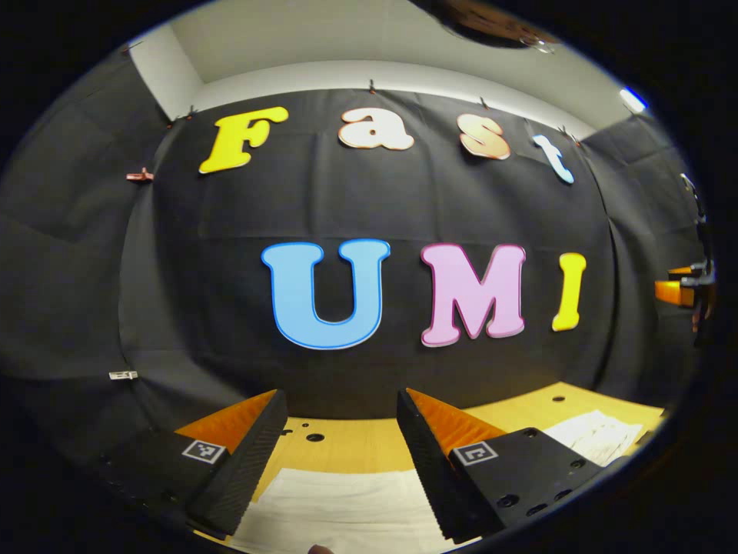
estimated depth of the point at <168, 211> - 0.56 meters
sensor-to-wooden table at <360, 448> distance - 0.50 meters
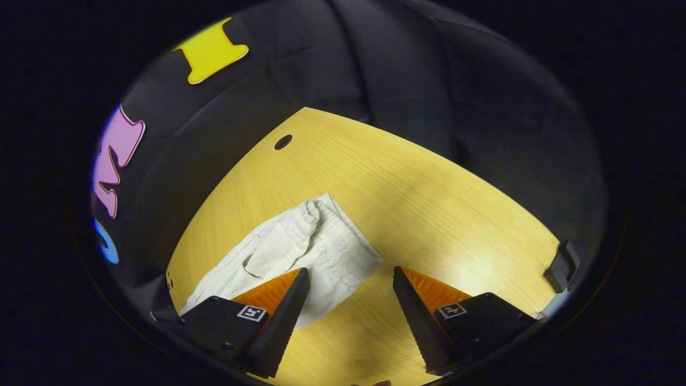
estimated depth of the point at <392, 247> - 0.16 meters
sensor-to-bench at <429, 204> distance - 0.17 meters
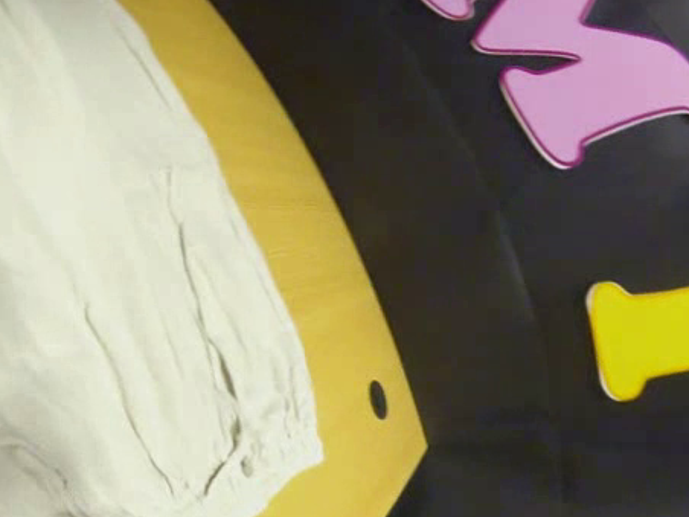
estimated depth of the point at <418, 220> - 0.66 meters
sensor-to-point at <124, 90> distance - 0.39 meters
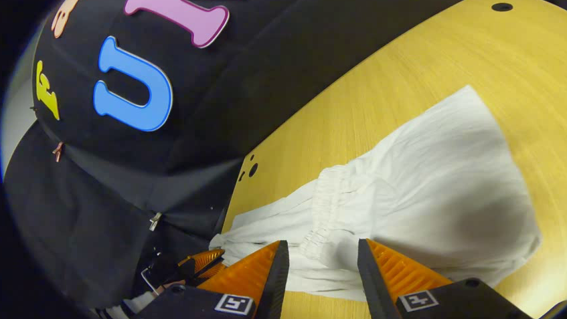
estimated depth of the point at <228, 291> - 0.09 meters
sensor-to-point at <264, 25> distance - 0.38 meters
